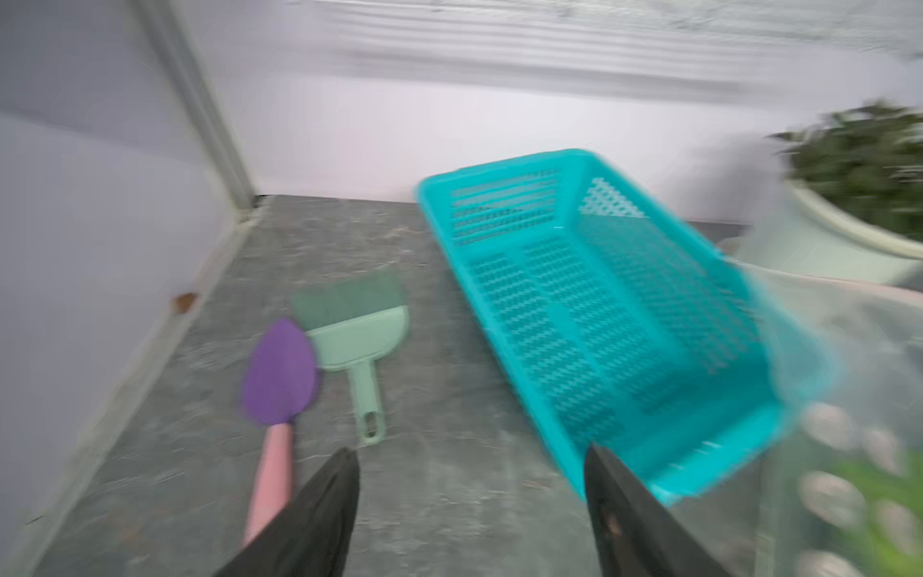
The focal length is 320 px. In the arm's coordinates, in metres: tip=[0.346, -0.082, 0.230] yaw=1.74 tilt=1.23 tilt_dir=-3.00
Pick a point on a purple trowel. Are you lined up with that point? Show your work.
Purple trowel: at (279, 374)
Spot straight below the gripper: (441, 558)
Gap right in the image ≈ -0.172 m
Gap up in the image ≈ 0.136 m
Image right, in the arm's axes = (cos(yaw), sin(yaw)) = (cos(1.74), sin(1.74)) = (-0.168, 0.986)
Image up, in the arm's axes = (-sin(yaw), cos(yaw)) = (-0.986, -0.168)
Move = gap right · image right + gap up · image up = -0.172 · (-0.168, 0.986) + 0.136 · (-0.986, -0.168) = (-0.105, -0.192) m
Target = tip + move = (0.346, -0.082) + (-0.105, -0.192) = (0.241, -0.274) m
Length of the move = √((-0.105)² + (-0.192)²) = 0.219 m
Lined up (within 0.02 m)? 0.219 ≥ 0.02, so no
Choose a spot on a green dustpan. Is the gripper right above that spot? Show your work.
Green dustpan: at (357, 334)
Spot straight below the gripper: (441, 558)
Gap right in the image ≈ -0.105 m
Gap up in the image ≈ 0.183 m
Image right, in the arm's axes = (cos(yaw), sin(yaw)) = (cos(1.74), sin(1.74)) = (-0.168, 0.986)
Image up, in the arm's axes = (-sin(yaw), cos(yaw)) = (-0.986, -0.168)
Move = gap right · image right + gap up · image up = -0.105 · (-0.168, 0.986) + 0.183 · (-0.986, -0.168) = (-0.163, -0.134) m
Target = tip + move = (0.346, -0.082) + (-0.163, -0.134) = (0.183, -0.216) m
Length of the move = √((-0.163)² + (-0.134)²) = 0.211 m
Lined up (within 0.02 m)? 0.211 ≥ 0.02, so no
